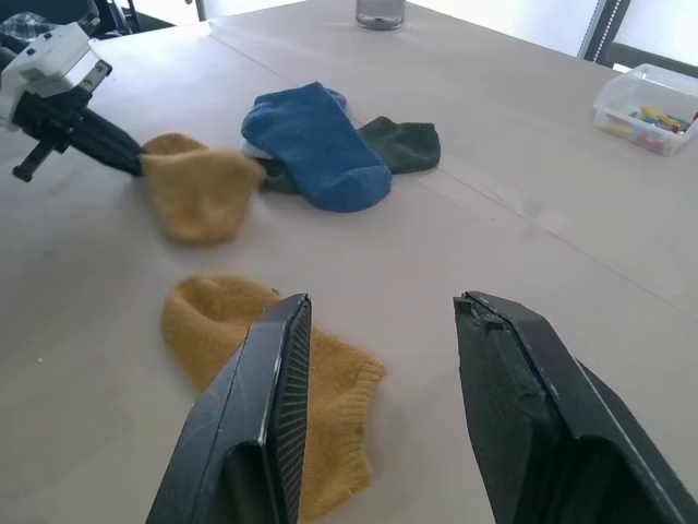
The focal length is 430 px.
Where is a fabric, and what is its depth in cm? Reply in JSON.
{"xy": [202, 186], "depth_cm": 33.8}
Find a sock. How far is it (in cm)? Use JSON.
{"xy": [299, 124], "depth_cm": 38.2}
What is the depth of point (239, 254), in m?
0.319
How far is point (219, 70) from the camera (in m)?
0.564
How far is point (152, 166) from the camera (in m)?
0.348
